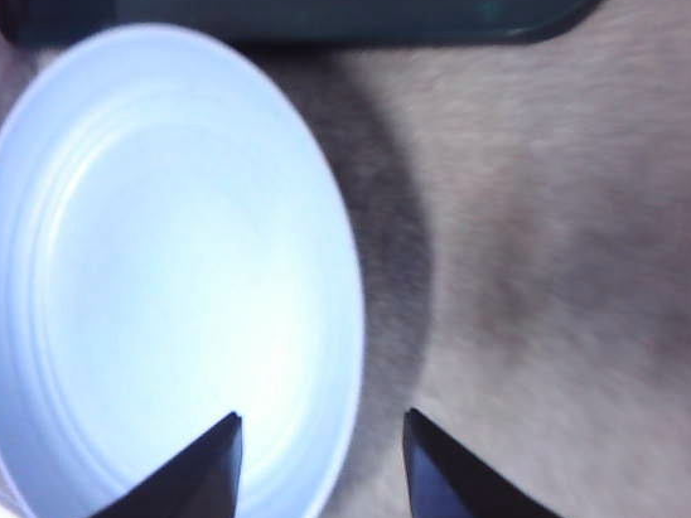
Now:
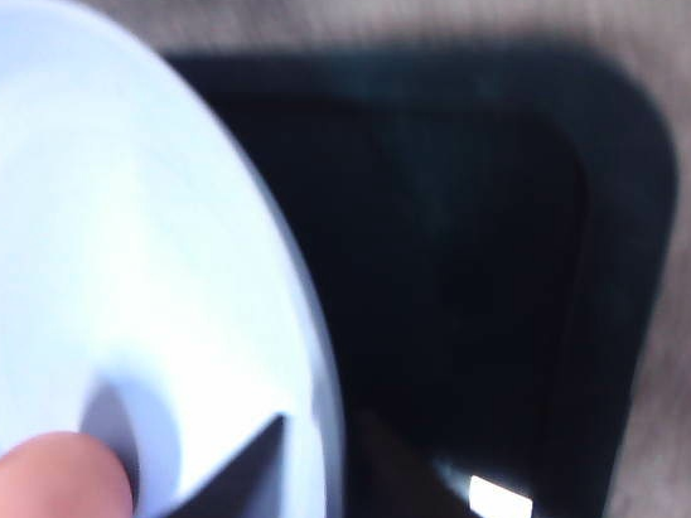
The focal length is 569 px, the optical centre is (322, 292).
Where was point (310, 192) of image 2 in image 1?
out of view
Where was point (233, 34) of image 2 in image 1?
out of view
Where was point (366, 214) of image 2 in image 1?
out of view
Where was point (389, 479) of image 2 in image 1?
on the gripper
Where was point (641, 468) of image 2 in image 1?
out of view
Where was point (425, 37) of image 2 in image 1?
out of view
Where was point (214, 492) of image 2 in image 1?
on the gripper
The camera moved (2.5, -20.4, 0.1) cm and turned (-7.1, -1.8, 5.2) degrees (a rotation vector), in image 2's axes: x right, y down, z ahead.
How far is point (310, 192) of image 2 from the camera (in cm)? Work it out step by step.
Match in image 1: out of view, so can't triangulate
Depth by eye ≈ 12.6 cm
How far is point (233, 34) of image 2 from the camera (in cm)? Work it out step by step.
Match in image 1: out of view, so can't triangulate
Depth by eye ≈ 12.7 cm
